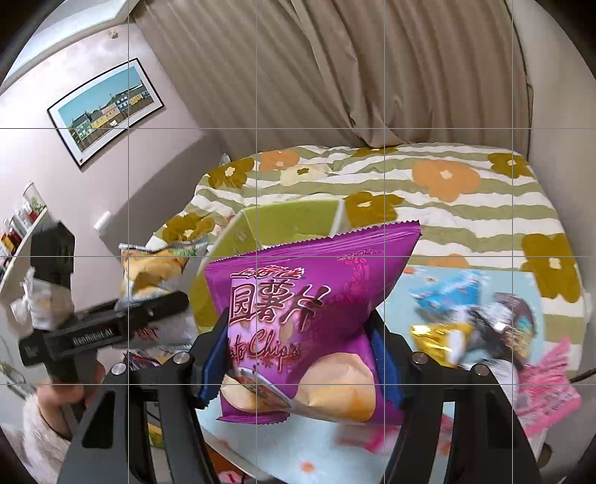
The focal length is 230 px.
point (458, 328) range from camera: 217 mm
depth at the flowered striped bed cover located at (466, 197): 629 mm
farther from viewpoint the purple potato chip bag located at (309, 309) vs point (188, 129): Point (188, 129)
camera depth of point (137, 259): 187 mm
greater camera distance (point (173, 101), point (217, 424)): Point (173, 101)
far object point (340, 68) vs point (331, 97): Point (331, 97)
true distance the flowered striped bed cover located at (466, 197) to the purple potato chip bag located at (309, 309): 834 mm
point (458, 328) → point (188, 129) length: 1782 mm
